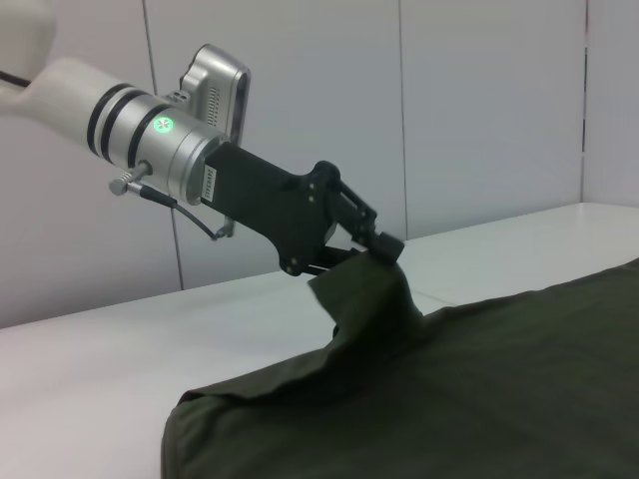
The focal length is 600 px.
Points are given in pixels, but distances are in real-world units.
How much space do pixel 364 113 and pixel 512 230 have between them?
319 mm

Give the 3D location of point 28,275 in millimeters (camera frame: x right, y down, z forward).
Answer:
(-374, 45, 768)

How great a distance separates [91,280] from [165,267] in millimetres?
97

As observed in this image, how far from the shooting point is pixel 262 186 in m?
0.442

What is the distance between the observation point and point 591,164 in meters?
1.178

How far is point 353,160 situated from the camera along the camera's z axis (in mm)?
956

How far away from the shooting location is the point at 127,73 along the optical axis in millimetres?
773

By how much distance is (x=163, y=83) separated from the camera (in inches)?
31.37

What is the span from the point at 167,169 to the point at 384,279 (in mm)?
182

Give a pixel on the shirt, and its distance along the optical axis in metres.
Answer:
(478, 389), 0.462 metres

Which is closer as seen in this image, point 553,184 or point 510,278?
point 510,278

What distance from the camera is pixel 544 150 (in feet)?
3.742

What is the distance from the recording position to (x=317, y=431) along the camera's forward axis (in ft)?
1.354

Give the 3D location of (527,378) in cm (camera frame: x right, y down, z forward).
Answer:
(15.7, 10.8, 47.5)

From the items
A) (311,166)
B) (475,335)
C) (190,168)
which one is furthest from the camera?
(311,166)

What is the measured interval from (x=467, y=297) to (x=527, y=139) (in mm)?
542

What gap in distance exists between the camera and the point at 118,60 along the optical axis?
0.765m

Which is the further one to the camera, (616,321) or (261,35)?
(261,35)
